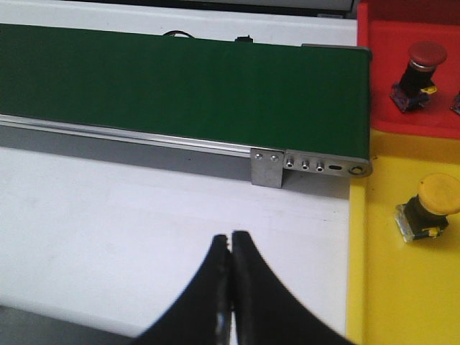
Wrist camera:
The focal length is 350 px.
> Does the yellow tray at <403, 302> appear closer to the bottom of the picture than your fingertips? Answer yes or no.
yes
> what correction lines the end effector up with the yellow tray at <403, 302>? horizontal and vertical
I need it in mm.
153 right, 156 down
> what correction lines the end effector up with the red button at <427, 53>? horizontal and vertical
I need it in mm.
206 right, 48 up
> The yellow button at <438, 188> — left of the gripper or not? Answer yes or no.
no
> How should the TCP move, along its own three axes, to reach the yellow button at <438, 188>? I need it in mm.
169 right, 51 down, 171 forward
